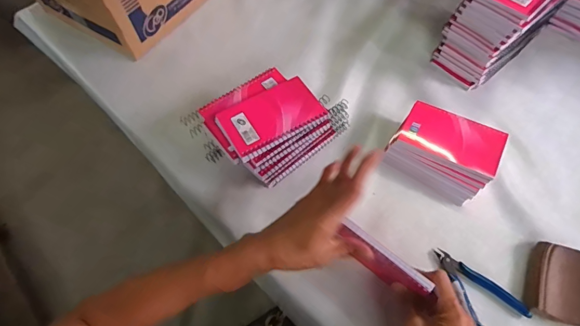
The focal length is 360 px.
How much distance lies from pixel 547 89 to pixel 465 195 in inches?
10.54

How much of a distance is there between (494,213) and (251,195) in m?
0.34

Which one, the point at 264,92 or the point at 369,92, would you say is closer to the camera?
the point at 264,92

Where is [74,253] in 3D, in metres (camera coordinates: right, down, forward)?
(-0.881, 0.371, 1.449)

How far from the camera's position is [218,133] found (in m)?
0.48

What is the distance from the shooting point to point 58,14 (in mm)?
707

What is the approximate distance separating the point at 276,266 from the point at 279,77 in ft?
0.92

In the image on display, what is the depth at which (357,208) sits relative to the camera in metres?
0.51

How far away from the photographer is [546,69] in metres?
0.61

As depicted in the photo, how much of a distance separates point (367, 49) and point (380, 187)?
276 mm

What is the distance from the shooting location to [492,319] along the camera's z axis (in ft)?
1.40

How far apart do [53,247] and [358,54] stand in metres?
1.44

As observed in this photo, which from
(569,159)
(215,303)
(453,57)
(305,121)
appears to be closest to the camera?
(305,121)

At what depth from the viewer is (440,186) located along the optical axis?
1.635 feet

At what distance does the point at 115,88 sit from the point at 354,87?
17.30 inches

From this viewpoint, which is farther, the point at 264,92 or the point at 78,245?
the point at 78,245

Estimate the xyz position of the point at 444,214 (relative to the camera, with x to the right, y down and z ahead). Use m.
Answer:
(0.213, 0.071, 0.494)

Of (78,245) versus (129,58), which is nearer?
(129,58)

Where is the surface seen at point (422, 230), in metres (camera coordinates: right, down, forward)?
(0.180, 0.091, 0.487)

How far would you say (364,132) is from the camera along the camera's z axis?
1.919ft

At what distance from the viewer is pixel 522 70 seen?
2.021 ft

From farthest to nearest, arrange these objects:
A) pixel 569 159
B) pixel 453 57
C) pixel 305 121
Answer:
pixel 453 57
pixel 569 159
pixel 305 121

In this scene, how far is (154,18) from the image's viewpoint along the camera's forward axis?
649mm
